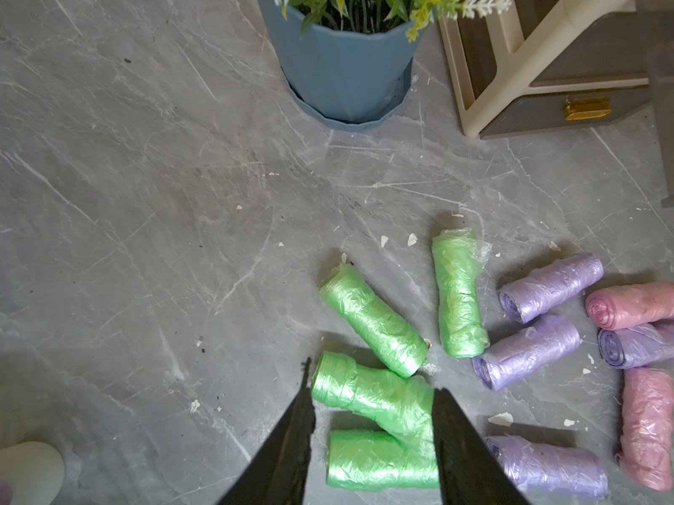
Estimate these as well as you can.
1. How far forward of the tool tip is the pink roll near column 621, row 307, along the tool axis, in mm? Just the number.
162
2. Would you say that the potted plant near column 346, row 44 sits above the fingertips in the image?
yes
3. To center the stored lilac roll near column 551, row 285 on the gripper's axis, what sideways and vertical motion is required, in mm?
174 right and 67 down
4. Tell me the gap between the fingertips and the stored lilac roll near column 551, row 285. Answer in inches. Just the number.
9.8
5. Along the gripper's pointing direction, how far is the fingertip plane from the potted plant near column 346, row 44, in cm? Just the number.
14.2
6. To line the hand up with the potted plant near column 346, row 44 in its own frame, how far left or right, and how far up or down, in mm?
14 left and 112 up
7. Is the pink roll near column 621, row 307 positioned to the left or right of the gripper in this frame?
right
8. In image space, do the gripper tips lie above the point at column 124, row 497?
yes
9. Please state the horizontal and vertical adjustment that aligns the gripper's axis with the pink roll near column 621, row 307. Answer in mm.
251 right and 91 down
